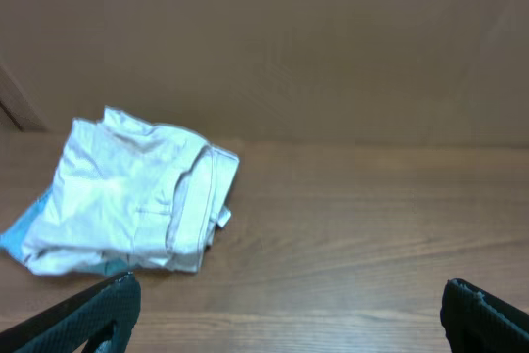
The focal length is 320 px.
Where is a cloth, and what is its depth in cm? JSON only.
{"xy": [131, 214], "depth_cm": 43.9}
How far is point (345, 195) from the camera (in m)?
0.598
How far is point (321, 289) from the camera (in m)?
0.465
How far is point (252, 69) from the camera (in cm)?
56.1
